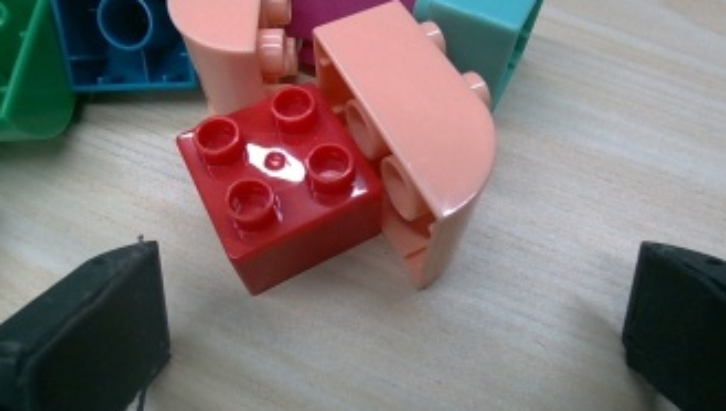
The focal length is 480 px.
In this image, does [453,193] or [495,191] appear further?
[495,191]

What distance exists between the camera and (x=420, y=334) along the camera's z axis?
97mm

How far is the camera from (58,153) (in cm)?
11.8

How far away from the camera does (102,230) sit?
0.108m

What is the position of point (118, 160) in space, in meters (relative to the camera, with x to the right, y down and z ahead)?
(-0.061, -0.011, 0.118)

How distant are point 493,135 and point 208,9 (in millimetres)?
61

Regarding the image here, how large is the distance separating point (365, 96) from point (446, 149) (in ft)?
0.058

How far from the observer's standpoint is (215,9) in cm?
9.7

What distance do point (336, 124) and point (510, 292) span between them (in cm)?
5.1

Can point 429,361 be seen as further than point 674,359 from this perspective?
Yes

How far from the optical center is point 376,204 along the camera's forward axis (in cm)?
9.5

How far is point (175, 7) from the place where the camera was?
0.318ft

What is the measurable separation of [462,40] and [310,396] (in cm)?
7.8

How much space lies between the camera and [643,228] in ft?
0.360

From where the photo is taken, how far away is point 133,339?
0.232 feet

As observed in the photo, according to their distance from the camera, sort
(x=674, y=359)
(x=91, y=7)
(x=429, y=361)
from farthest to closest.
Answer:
(x=91, y=7), (x=429, y=361), (x=674, y=359)

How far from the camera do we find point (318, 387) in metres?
0.092

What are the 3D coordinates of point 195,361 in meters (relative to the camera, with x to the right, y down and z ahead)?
(-0.034, 0.031, 0.093)

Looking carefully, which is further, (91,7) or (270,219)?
(91,7)

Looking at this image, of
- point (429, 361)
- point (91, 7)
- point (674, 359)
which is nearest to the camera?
point (674, 359)

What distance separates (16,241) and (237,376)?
0.061 m

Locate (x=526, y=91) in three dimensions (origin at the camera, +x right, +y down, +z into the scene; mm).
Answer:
(43, -30, 130)

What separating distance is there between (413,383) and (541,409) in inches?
0.97
